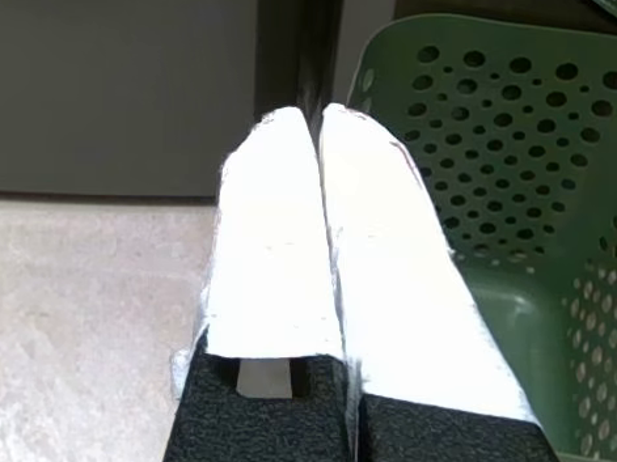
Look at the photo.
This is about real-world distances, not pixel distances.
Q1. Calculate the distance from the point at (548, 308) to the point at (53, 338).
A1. 19.2 in

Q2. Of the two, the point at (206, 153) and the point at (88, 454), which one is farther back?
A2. the point at (206, 153)

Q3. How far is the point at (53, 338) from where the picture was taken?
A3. 32.3 in

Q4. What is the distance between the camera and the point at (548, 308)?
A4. 34.3 in

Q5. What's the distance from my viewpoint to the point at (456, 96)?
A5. 29.3 in

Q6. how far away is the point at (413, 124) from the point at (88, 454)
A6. 16.1 in

